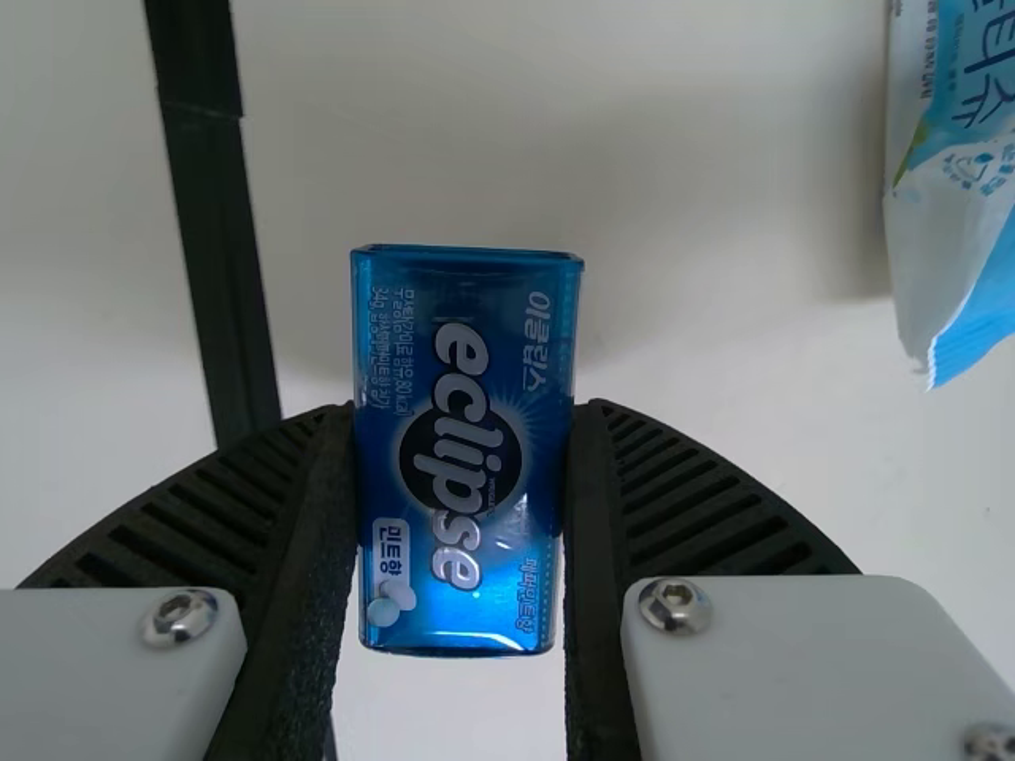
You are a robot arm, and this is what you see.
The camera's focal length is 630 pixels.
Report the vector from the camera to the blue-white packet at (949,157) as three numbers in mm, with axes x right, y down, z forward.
(93, -47, 130)
